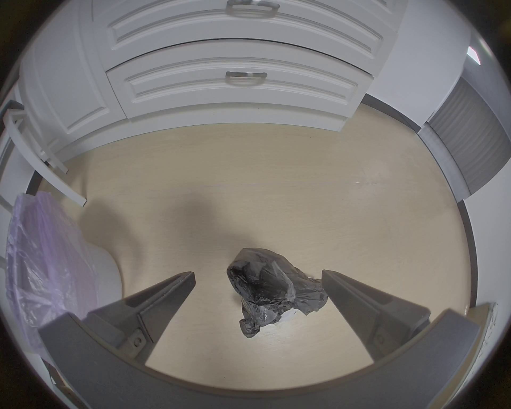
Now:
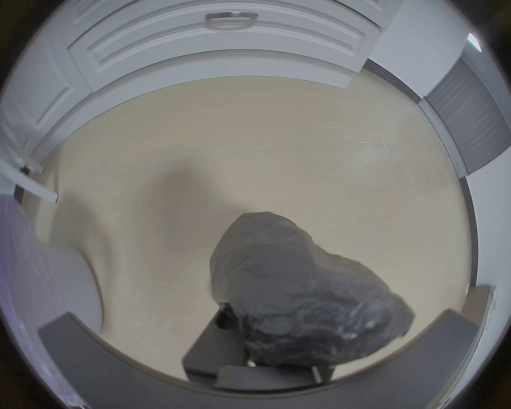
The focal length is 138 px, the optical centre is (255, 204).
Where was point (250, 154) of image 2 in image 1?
[255, 194]
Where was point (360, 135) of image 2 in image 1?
[347, 176]
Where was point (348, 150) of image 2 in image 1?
[333, 190]
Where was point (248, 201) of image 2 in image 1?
[251, 229]
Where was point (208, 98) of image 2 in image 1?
[225, 143]
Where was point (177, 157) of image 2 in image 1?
[201, 191]
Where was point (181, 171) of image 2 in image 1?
[204, 203]
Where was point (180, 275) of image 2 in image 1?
[197, 278]
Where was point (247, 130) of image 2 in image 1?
[254, 175]
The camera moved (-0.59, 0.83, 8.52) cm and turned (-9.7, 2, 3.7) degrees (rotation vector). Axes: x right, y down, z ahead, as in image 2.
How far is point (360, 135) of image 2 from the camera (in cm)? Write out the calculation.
Match in image 1: (347, 176)
Lens distortion: too large to triangulate
Depth by eye ~ 27.6 cm
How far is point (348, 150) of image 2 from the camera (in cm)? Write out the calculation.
Match in image 1: (333, 190)
Lens distortion: too large to triangulate
Depth by eye ~ 25.3 cm
